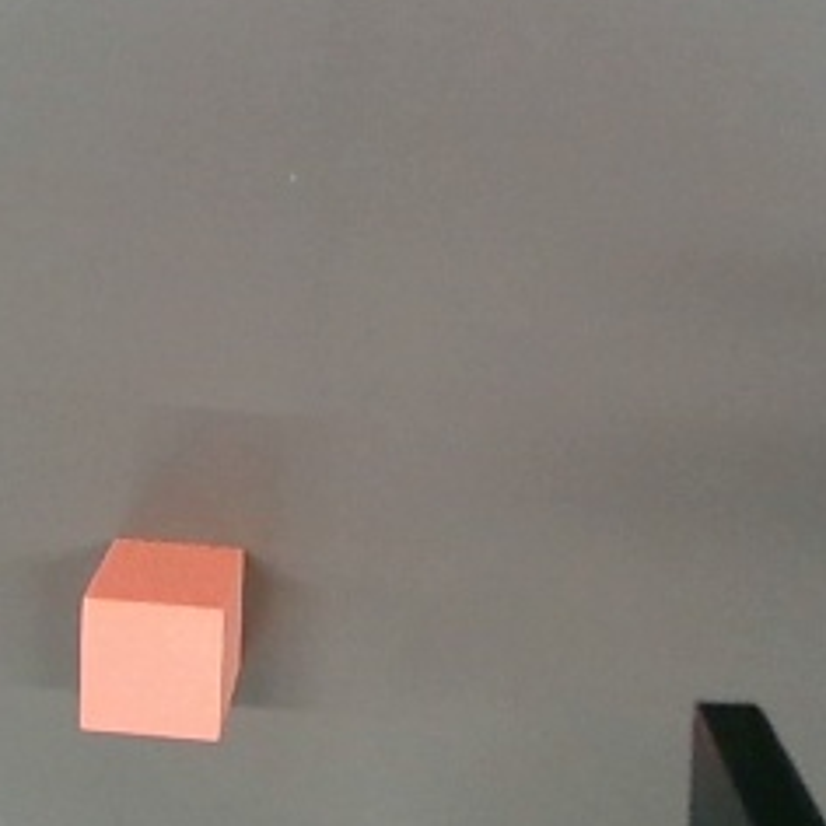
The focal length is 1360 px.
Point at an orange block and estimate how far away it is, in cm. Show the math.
Pixel: (162, 610)
Opposite edges: (153, 733), (168, 544)
Size in pixels = √((168 − 153)² + (733 − 544)²) = 190 px
Physical size ≈ 8.0 cm
Depth = focal length × physical size ÷ size in pixels = 1360 × 8.0 ÷ 190 = 57.3 cm
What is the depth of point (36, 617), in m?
0.633
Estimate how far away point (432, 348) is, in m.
0.596
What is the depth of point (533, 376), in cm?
59.8
